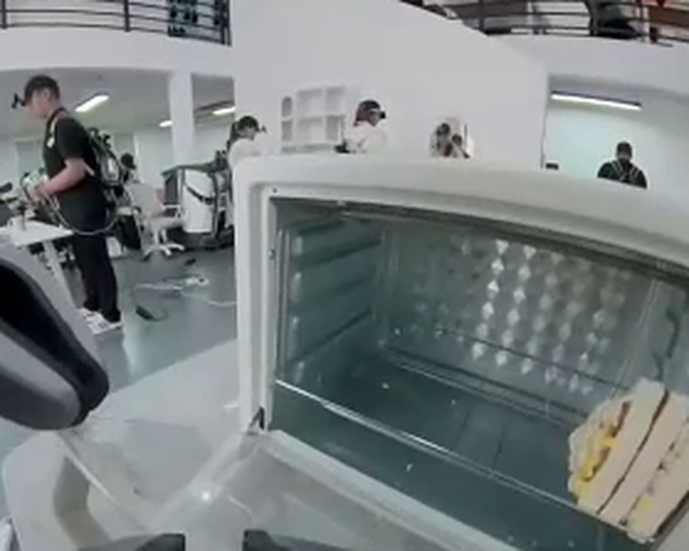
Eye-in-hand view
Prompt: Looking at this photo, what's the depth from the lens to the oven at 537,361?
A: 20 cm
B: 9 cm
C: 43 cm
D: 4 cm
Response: C

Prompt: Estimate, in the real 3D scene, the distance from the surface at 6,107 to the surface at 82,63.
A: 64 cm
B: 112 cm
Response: B

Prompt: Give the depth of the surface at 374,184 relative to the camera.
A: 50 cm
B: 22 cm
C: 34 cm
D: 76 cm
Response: B

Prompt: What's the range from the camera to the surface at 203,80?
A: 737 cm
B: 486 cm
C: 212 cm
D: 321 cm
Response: B

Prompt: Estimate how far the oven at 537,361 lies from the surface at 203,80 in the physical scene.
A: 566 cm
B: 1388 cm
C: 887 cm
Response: A

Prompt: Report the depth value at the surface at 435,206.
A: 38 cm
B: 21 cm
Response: B

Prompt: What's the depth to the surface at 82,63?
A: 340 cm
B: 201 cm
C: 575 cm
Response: A

